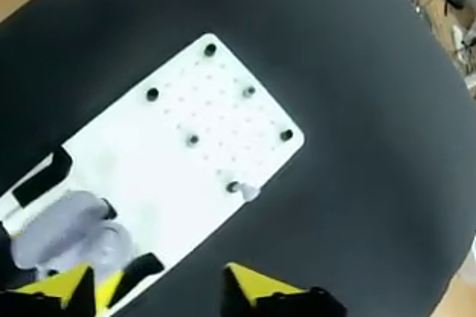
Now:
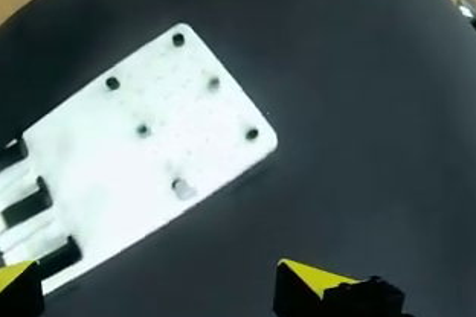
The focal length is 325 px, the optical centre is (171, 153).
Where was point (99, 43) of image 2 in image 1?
[125, 52]
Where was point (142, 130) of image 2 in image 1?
[192, 139]
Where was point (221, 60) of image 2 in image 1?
[250, 68]
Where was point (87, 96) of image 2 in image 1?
[127, 108]
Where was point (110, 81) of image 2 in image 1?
[151, 92]
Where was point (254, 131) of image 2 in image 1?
[287, 133]
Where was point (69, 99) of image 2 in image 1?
[104, 112]
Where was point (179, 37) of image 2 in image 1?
[211, 47]
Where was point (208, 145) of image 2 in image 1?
[250, 148]
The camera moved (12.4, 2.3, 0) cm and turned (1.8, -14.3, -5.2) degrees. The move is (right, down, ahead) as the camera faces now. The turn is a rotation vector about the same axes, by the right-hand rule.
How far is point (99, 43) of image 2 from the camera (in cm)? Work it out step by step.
In image 1: (125, 52)
Lens distortion: too large to triangulate
Estimated depth: about 33.9 cm
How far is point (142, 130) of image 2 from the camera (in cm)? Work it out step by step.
In image 1: (192, 139)
Lens distortion: small
With the camera's turn undone = (192, 139) rotated by (-1.8, 14.3, 5.2) degrees = (277, 155)
Parallax in x = 277 - 142 = 135 px
Pixels from centre = 277 - 171 = 106 px
Depth = (focal length * move right - pixels from centre * move ahead) / parallax = (325 * 12.4 - 106 * 0) / 135 = (4030 - 0) / 135 = 4030 / 135 = 29.9 cm
